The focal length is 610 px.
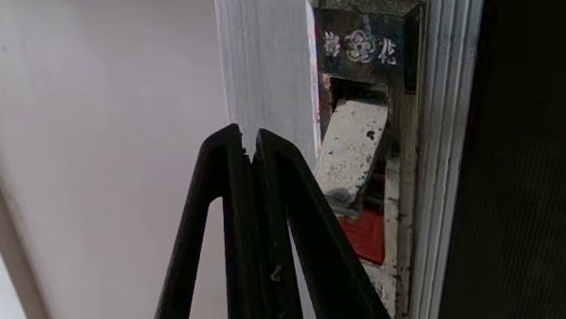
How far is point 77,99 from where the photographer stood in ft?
1.99

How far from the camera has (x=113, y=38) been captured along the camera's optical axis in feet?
1.72

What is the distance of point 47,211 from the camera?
0.79 metres

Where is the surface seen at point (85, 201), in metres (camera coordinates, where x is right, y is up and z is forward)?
(-0.235, -0.049, 0.709)

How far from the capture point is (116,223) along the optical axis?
2.268 ft

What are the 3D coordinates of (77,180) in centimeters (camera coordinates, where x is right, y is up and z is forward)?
(-24.1, -2.4, 69.4)

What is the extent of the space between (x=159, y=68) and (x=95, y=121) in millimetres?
136

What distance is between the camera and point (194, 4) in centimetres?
45.0

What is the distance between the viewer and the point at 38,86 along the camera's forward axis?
64.3cm

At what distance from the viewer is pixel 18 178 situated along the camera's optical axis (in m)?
0.79

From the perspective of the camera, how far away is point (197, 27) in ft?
1.51

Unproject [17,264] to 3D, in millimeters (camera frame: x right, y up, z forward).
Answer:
(-413, -163, 911)

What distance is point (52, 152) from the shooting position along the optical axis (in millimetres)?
695
